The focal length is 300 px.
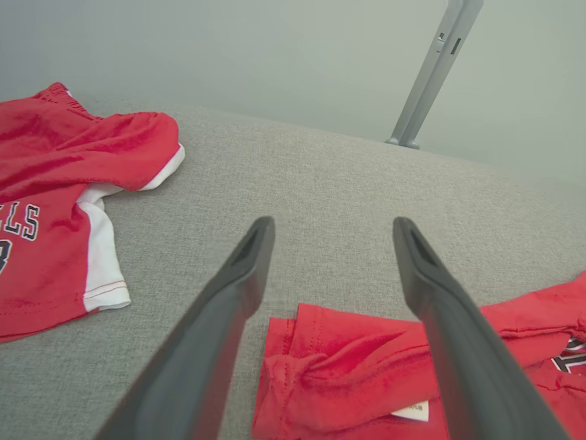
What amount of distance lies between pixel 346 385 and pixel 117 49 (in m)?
0.767

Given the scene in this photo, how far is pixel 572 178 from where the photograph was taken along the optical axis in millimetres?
844

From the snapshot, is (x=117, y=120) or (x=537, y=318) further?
(x=117, y=120)

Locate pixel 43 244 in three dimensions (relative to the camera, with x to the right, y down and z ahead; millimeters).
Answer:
(-176, 17, 224)

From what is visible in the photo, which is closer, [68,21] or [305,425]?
[305,425]

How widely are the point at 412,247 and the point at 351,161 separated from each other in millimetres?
318

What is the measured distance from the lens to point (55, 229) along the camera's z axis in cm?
23.2

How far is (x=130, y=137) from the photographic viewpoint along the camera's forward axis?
29.1 centimetres

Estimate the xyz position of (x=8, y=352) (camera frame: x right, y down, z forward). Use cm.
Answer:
(-16.6, 7.8, 18.4)

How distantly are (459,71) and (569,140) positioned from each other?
1.426 ft

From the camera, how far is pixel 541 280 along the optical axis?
11.41 inches

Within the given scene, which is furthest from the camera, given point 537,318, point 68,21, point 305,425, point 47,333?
point 68,21

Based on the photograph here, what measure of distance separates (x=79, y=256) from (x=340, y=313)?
0.619 ft

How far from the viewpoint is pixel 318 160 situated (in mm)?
371

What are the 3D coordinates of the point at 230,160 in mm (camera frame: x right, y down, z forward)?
(-69, -67, 336)

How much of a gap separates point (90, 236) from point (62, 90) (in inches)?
8.82

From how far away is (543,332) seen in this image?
0.209m

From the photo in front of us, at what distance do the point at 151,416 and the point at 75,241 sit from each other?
0.713ft

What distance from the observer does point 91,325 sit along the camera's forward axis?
0.200 meters

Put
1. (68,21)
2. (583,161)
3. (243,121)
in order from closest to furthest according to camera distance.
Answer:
(243,121), (68,21), (583,161)

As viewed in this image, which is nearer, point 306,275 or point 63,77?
point 306,275

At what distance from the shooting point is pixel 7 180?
239mm

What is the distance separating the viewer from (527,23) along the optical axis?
1.875 ft
